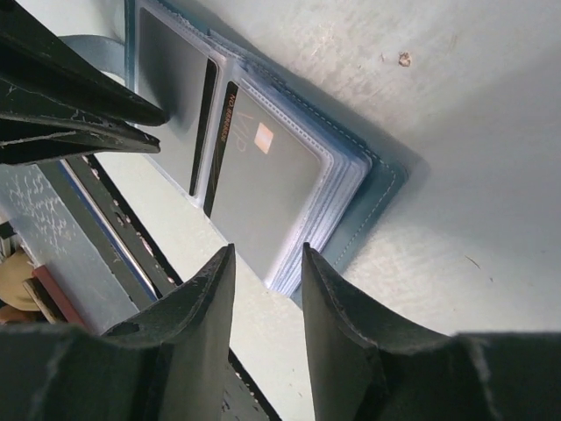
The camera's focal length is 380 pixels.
1. If the plain card at column 169, row 88 slid steadily leftward across the picture while the VIP card at column 269, row 175 stayed put, would their side-to-side gap shrink at first?
no
2. After turning the image 90 degrees counterclockwise, is the VIP card at column 269, row 175 below or above the plain card at column 169, row 88?
above
